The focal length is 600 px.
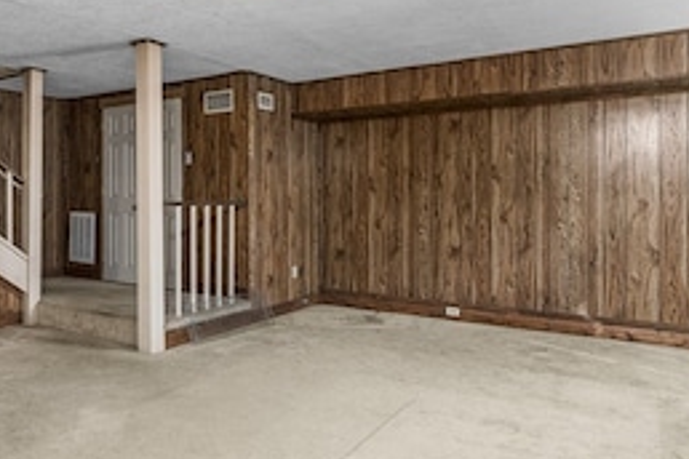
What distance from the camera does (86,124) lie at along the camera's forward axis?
6.59m

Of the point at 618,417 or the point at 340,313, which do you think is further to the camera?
the point at 340,313

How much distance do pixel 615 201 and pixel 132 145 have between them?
4.71 m

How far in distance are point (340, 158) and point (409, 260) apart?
1.29 metres

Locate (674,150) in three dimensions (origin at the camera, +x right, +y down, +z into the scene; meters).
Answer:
(2.47, -0.65, 5.13)

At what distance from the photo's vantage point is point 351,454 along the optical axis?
277 centimetres

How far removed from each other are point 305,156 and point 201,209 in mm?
1430

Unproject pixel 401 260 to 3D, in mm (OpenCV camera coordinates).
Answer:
(466, 268, 6077)

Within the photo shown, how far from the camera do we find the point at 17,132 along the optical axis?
19.6 ft

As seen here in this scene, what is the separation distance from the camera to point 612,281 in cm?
533

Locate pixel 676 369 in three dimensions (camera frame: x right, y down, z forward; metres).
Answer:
(2.12, 0.90, 4.49)

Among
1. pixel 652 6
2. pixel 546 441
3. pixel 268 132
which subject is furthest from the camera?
pixel 268 132

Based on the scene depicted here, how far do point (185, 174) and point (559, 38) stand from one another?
137 inches

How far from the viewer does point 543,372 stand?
4289 millimetres

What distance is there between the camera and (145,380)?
3610mm

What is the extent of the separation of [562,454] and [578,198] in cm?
292

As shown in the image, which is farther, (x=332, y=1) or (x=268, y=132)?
(x=268, y=132)

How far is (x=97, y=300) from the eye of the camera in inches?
208

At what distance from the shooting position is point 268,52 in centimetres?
461

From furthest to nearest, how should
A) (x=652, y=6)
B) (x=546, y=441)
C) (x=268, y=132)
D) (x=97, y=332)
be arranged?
(x=268, y=132), (x=97, y=332), (x=652, y=6), (x=546, y=441)

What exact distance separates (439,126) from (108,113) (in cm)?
366

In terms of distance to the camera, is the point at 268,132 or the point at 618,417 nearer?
the point at 618,417

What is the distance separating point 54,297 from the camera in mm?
5289
